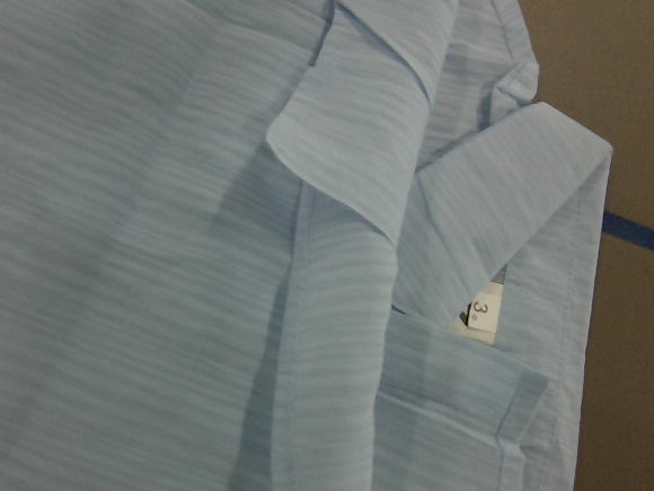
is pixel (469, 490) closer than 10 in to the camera yes
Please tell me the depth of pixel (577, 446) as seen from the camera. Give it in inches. about 7.9 in
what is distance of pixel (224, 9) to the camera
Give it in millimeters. about 204 mm
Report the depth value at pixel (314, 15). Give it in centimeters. about 21.3 cm
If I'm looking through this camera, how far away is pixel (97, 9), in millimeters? about 195 mm
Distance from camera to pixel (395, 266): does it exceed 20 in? no
